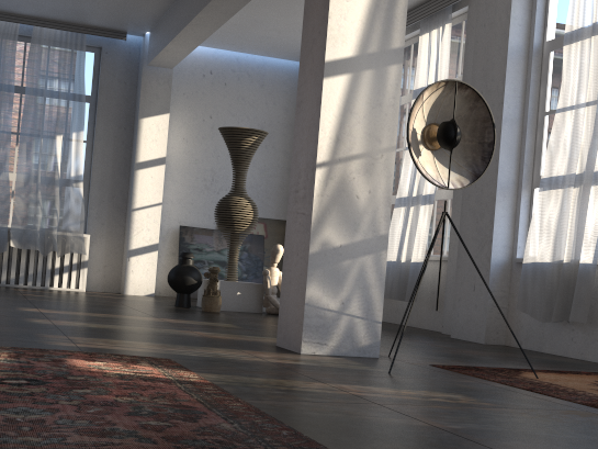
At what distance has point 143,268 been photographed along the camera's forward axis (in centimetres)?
1485

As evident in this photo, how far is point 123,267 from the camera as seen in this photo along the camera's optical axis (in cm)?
1501

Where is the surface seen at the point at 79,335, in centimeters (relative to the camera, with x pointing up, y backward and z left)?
(-77, -672, 151)

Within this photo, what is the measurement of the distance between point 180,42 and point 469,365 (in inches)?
300

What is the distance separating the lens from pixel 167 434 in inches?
123

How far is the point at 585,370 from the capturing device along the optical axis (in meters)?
7.15

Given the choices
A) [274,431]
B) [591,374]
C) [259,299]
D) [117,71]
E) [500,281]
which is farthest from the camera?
[117,71]

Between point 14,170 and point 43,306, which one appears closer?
point 43,306

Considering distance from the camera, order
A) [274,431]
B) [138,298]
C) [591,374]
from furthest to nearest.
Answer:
[138,298] → [591,374] → [274,431]

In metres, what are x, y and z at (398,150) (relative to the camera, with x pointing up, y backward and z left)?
(0.98, -12.97, -1.33)

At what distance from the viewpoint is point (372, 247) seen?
683cm

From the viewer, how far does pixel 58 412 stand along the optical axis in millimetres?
3367

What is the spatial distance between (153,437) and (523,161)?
7.13 m

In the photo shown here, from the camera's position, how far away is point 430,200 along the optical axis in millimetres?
11238

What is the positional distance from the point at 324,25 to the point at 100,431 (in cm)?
435

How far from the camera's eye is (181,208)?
50.7 feet

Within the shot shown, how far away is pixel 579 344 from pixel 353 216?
9.19 ft

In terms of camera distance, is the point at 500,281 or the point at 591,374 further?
the point at 500,281

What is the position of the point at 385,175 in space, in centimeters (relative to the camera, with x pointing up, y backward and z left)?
(35, -687, -61)

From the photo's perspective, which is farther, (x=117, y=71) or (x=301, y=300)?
(x=117, y=71)

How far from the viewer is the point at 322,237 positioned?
22.0ft

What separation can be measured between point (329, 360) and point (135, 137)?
9.37 metres

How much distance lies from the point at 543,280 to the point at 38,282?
8304mm
